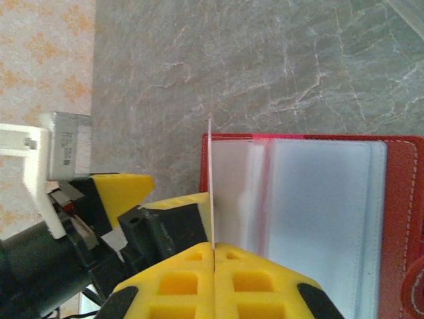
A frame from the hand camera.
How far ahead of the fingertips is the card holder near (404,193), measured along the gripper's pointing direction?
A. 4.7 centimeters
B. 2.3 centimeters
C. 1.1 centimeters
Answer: B
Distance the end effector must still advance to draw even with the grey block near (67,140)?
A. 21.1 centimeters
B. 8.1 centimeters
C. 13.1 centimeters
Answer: B
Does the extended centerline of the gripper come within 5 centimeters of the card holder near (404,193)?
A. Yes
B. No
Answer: B
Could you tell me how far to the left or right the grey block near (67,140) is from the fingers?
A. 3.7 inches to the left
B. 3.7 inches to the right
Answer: A
